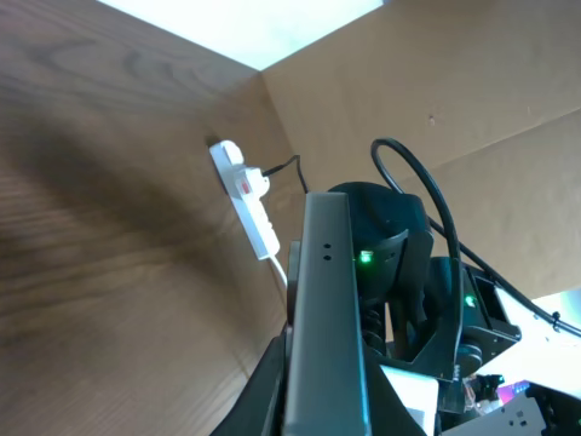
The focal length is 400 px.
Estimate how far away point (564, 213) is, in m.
0.910
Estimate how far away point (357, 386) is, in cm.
7.0
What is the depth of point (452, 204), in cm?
96.8
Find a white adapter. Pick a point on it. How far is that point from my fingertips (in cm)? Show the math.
Where the fingertips would meet: pixel (327, 358), depth: about 9.5 cm
White adapter: pixel (246, 183), depth: about 63.6 cm
Forward = object depth - fingertip depth = 63.6 - 9.5 = 54.1 cm
Right of the fingertips: about -13.6 cm
Down from the fingertips: about -9.1 cm
Straight-line distance = sqrt(forward^2 + right^2 + down^2) = sqrt(54.1^2 + (-13.6)^2 + (-9.1)^2) = 56.5 cm
